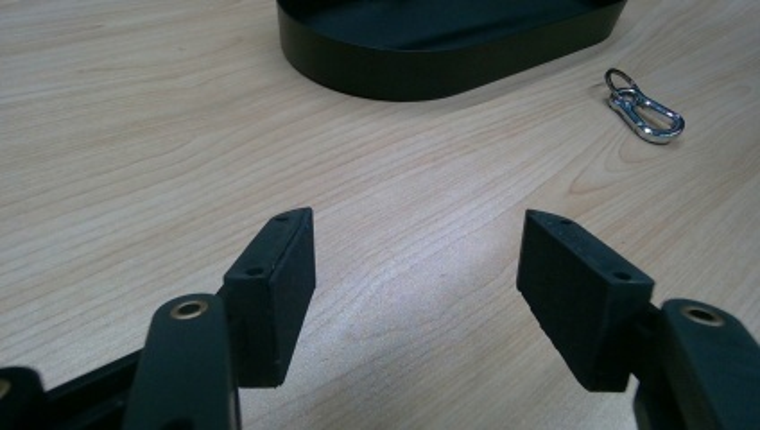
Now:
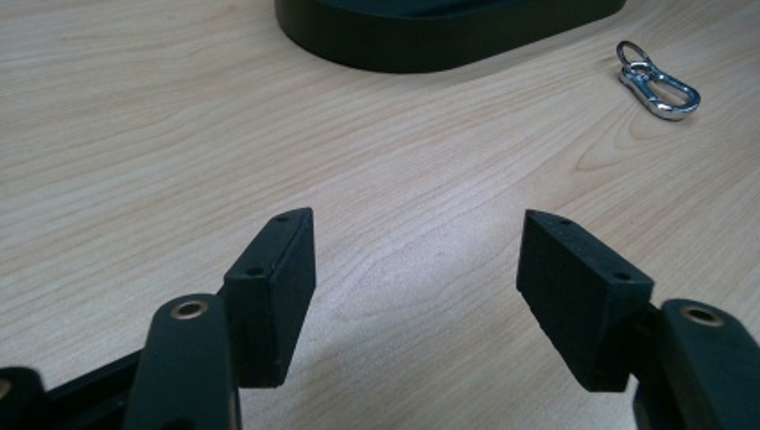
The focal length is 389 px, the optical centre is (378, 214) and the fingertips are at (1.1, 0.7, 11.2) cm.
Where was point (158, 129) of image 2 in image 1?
[173, 158]
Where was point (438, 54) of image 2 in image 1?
[436, 83]
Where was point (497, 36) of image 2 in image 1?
[492, 65]
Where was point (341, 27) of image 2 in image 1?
[344, 59]
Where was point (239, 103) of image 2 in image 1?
[249, 131]
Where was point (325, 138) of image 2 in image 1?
[331, 165]
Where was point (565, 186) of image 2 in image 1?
[559, 208]
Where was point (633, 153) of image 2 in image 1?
[623, 176]
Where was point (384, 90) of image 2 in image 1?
[386, 117]
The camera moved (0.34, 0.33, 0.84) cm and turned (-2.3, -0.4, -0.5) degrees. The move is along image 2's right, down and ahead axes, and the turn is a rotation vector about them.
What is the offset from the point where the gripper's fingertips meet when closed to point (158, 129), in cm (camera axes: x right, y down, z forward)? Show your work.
Same point in image 1: (173, 158)
Lens distortion: small
With the camera's turn undone = (173, 158) rotated by (2.3, 0.4, 0.5) degrees = (176, 140)
Shift in x = 176 - 158 = 18 px
Pixels from centre = 176 - 378 = -202 px
Depth = (focal length * move right - pixels from centre * move ahead) / shift = (389 * 0.34 - (-202) * 0.84) / 18 = (132.26 - (-169.68)) / 18 = 301.94 / 18 = 16.8 cm
Right of the camera = (x - centre x) * depth / focal length = (158 - 378) * 16.8 / 389 = -9.5 cm
Down from the camera = (y - centre y) * depth / focal length = (129 - 214) * 16.8 / 389 = -3.7 cm
Offset = (right, down, depth) - fingertips = (-9.5, -3.7, 16.8) - (1.1, 0.7, 11.2) = (-10.6, -4.4, 5.6) cm
Between the fingers? no
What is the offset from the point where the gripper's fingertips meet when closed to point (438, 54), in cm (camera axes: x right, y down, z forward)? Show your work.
Same point in image 1: (436, 83)
Lens distortion: small
With the camera's turn undone = (436, 83) rotated by (2.3, 0.4, 0.5) degrees = (441, 66)
Shift in y = 66 - 54 = 12 px
Pixels from centre = 66 - 214 = -148 px
Depth = (focal length * move down - pixels from centre * move ahead) / shift = (389 * 0.33 - (-148) * 0.84) / 12 = (128.37 - (-124.32)) / 12 = 252.69 / 12 = 21.1 cm
Right of the camera = (x - centre x) * depth / focal length = (438 - 378) * 21.1 / 389 = 3.3 cm
Down from the camera = (y - centre y) * depth / focal length = (54 - 214) * 21.1 / 389 = -8.7 cm
Offset = (right, down, depth) - fingertips = (3.3, -8.7, 21.1) - (1.1, 0.7, 11.2) = (2.2, -9.4, 9.9) cm
Between the fingers? no
